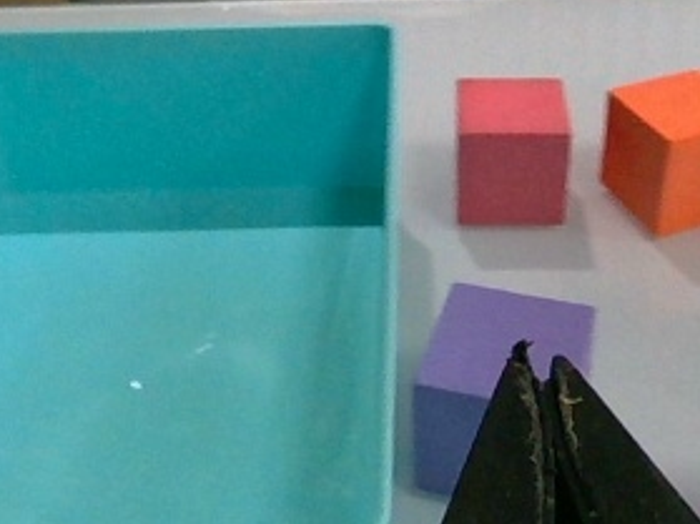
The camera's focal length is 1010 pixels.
Taking depth into account, what's the distance between the spot at pixel 129,239 and the spot at pixel 691,94?
Options: 52.2 cm | 31.2 cm
31.2 cm
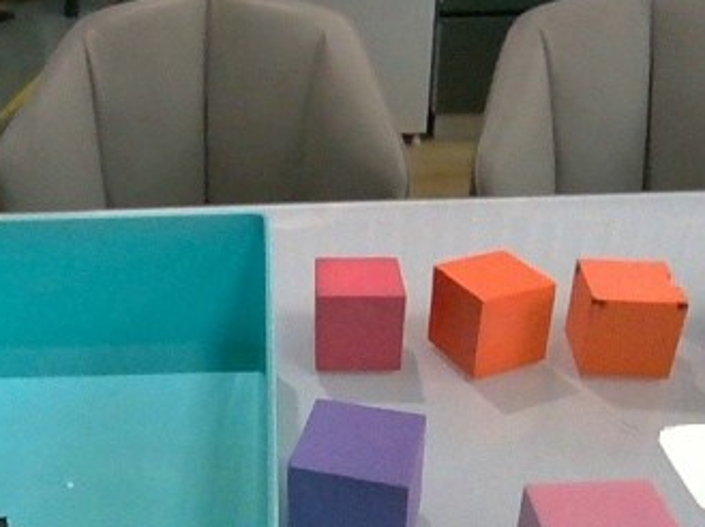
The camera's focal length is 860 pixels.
Taking depth into account, what's the distance between the spot at pixel 536,403 and the spot at pixel 71,405?
Options: 30.5 cm | 93.3 cm | 53.3 cm
30.5 cm
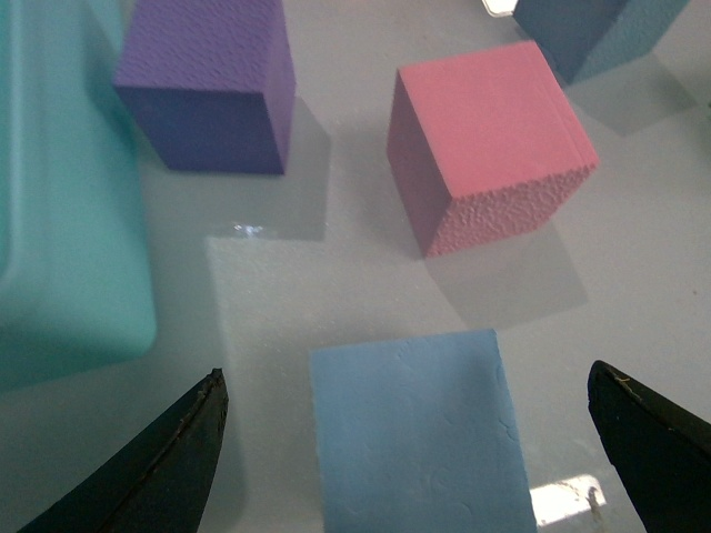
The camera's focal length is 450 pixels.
Taking depth into account, what's the distance between the spot at pixel 572,51 and the spot at pixel 312,309?
Options: 19.7 cm | 34.6 cm | 60.8 cm
19.7 cm
